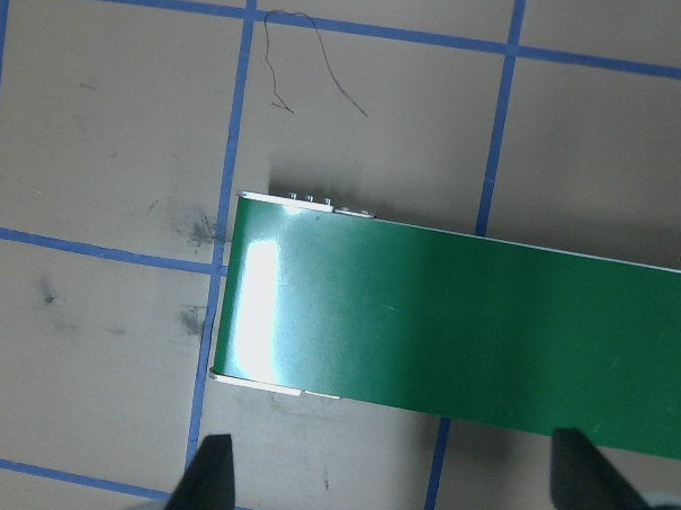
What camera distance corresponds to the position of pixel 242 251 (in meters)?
0.431

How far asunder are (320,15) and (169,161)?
19.7 centimetres

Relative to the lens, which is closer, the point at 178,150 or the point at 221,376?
the point at 221,376

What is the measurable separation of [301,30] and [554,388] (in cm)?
38.4

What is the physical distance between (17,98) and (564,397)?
570 millimetres

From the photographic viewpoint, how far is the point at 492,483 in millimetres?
501

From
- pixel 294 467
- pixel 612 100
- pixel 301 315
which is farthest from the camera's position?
pixel 294 467

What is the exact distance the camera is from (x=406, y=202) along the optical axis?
0.485 metres

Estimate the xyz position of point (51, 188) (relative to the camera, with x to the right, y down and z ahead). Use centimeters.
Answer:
(-28.3, -6.5, 51.4)

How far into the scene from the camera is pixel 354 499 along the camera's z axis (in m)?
0.515

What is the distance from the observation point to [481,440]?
1.635ft

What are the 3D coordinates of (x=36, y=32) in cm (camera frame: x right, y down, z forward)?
(-29.2, -21.4, 50.2)

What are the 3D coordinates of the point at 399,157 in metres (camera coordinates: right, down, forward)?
(0.054, -0.091, 0.483)

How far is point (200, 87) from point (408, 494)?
1.445ft

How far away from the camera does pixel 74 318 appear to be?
0.523m

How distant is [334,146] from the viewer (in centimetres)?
48.7

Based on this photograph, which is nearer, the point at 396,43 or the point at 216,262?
the point at 396,43

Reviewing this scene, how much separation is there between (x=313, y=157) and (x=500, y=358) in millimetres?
244

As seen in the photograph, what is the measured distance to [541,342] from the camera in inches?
16.37

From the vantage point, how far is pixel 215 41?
488 mm

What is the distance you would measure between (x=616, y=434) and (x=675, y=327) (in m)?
0.098

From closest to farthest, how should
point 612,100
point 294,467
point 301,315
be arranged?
point 301,315 → point 612,100 → point 294,467

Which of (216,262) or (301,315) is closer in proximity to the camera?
(301,315)
